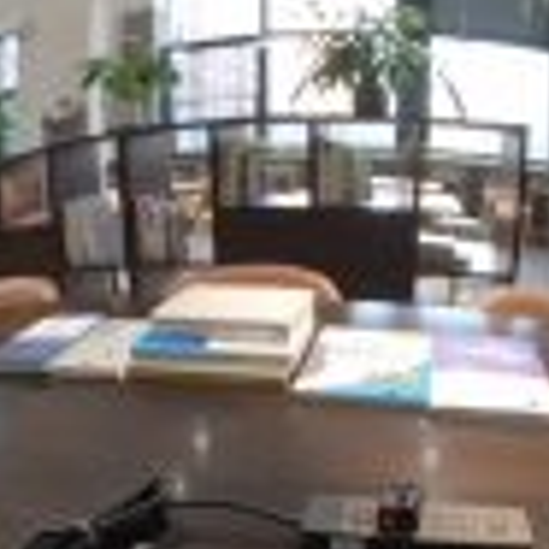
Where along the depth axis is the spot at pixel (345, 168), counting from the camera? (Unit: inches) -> approximately 75.0 in
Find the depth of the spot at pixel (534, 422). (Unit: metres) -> approximately 0.620 m
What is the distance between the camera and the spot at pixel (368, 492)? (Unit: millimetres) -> approximately 505 mm
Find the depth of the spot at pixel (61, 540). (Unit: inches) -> approximately 16.5 in
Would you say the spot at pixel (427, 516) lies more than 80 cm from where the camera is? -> no
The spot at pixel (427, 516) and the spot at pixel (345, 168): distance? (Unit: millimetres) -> approximately 1614 mm
